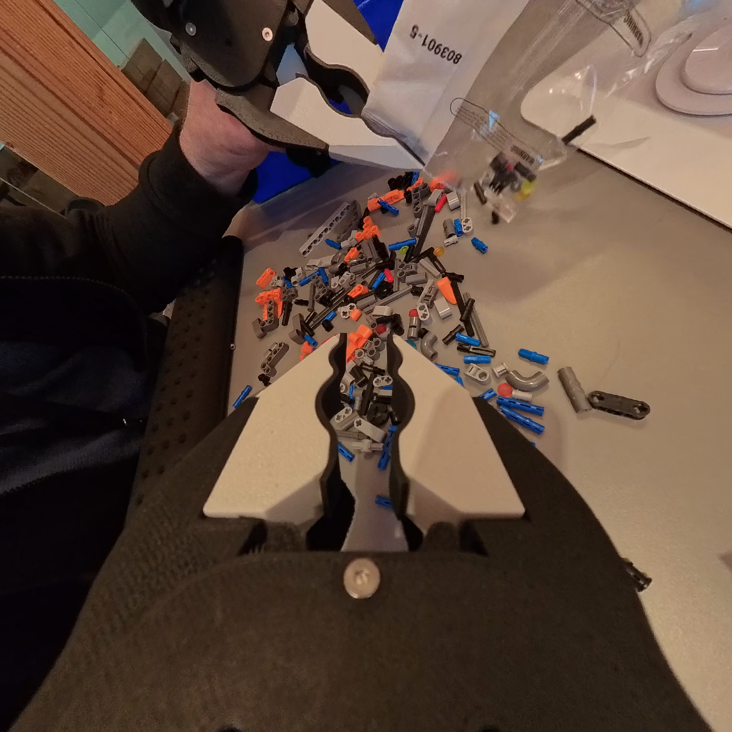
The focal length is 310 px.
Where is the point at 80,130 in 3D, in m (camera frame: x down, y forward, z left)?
(-0.391, 0.511, 0.475)

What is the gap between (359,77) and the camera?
0.19 metres

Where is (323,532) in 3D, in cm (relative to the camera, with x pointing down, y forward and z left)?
(10.8, 19.8, 2.7)

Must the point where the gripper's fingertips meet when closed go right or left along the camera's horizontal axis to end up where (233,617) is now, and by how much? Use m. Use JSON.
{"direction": "left", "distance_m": 0.020}

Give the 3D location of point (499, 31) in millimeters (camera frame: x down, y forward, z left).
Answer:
(-147, 135, -59)

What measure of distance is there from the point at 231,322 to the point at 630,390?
0.34 meters

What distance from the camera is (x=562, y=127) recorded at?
161 millimetres

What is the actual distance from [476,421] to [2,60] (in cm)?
78.2

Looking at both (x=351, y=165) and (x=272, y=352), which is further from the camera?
(x=351, y=165)

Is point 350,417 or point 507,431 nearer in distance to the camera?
point 507,431

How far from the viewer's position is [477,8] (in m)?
0.13

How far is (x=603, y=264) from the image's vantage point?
182 millimetres

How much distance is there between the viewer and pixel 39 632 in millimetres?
226

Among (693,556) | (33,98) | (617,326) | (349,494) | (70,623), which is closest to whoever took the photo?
(693,556)

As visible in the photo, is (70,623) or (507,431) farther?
(70,623)

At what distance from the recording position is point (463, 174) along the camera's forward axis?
193 millimetres

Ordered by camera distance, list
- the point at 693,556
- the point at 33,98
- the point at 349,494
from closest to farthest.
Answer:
the point at 693,556
the point at 349,494
the point at 33,98

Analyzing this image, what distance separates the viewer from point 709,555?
12.1 centimetres

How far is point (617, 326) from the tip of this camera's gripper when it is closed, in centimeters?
13.6

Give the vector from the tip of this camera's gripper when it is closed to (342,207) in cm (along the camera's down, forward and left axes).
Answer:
(-14.9, 16.5, 2.5)

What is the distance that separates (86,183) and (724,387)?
0.90m

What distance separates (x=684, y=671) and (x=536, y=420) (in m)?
0.10

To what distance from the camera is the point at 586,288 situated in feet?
0.59

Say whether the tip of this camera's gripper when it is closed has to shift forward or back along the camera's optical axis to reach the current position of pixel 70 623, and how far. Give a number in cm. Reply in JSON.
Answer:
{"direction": "forward", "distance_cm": 8.9}

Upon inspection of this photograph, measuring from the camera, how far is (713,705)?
0.11 m

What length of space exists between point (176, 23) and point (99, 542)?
14.67 inches
